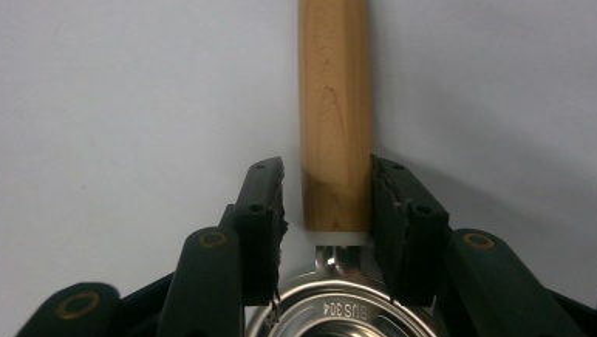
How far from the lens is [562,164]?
10.2cm

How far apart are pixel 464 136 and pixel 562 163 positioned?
28mm

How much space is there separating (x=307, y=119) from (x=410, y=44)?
4.9 centimetres

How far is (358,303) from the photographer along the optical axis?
0.089 metres

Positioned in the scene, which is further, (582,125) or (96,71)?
(96,71)

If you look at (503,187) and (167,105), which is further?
(167,105)

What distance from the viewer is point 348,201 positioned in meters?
0.091

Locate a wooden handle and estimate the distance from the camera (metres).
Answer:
[336, 132], 0.091 metres

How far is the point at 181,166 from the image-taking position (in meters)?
0.134

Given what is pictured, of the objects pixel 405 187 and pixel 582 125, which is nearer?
pixel 405 187

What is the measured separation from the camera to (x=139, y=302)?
6.4 centimetres

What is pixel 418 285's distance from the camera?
0.247 ft

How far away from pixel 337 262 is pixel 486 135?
2.46 inches

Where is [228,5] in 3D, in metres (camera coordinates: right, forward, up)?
(-0.028, 0.133, 0.065)

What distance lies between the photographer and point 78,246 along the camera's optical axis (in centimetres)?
14.3

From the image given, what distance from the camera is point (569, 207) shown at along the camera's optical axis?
0.331 ft

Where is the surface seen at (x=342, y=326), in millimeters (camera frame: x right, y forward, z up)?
(12, 90, -43)

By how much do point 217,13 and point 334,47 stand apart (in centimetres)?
5.5
